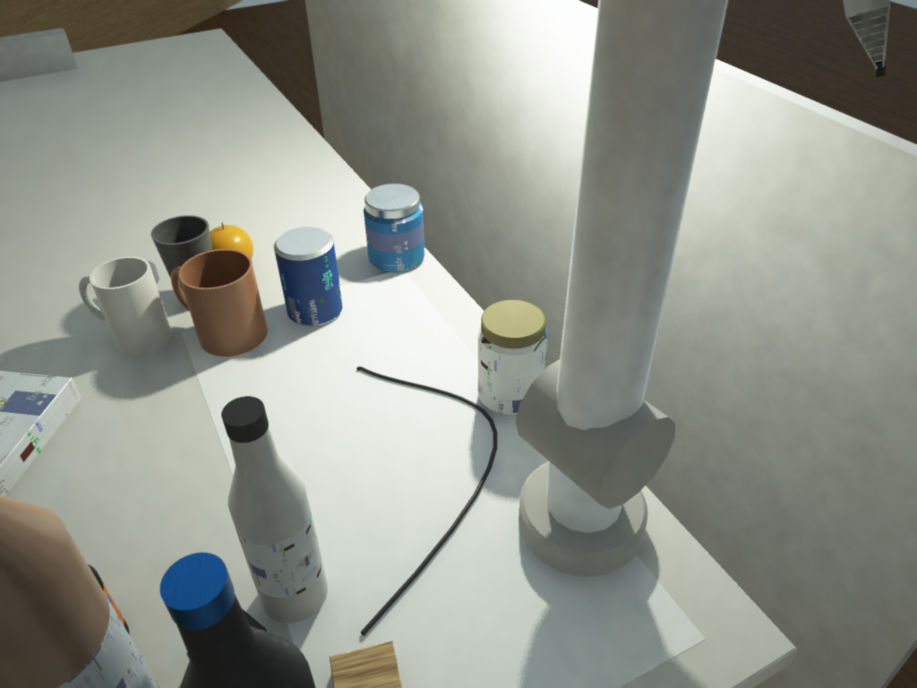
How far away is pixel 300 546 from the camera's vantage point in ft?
1.950

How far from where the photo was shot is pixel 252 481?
1.793 feet

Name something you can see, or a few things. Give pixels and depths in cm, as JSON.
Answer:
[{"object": "bottle", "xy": [272, 517], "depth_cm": 56.0}, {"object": "jar", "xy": [509, 353], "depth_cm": 77.5}]

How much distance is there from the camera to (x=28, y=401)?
0.820 meters

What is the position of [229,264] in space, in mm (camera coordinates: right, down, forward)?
(-288, -100, 936)

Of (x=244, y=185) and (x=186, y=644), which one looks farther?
(x=244, y=185)

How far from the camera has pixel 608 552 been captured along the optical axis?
65.9cm

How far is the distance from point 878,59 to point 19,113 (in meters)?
1.551

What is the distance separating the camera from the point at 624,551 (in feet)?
2.179

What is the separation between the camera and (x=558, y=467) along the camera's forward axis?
62.8 centimetres

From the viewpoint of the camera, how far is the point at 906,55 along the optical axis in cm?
384.5

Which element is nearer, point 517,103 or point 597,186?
point 597,186

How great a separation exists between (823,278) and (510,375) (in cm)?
34.0

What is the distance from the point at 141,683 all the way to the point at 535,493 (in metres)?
0.363

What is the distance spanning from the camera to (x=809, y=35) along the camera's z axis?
411.6 centimetres

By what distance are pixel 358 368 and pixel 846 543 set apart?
0.606 m

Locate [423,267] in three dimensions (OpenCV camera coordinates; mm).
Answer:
(-51, -110, 1069)
